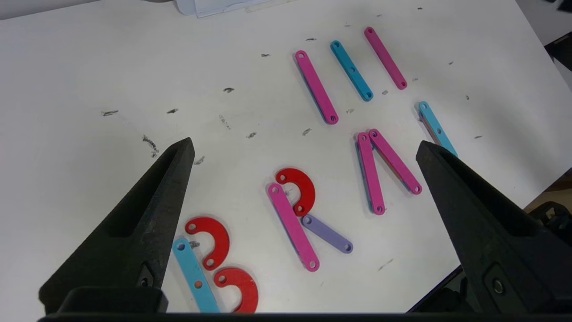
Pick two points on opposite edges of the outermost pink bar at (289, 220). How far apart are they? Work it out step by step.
Real size ~ 13.2 cm
Edges: (271, 184), (315, 270)
Size in the image = sqrt((315 - 271)**2 + (270 - 184)**2) = 97 px
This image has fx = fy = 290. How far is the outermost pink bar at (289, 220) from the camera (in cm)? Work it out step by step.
Distance = focal length * real size / size in the image = 290 * 13.2 / 97 = 39.5 cm
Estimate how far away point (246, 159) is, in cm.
41.0
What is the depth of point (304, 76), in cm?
46.6
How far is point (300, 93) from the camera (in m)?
0.46
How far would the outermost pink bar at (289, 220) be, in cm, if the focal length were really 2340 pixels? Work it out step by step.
Distance = focal length * real size / size in the image = 2340 * 13.2 / 97 = 318.4 cm
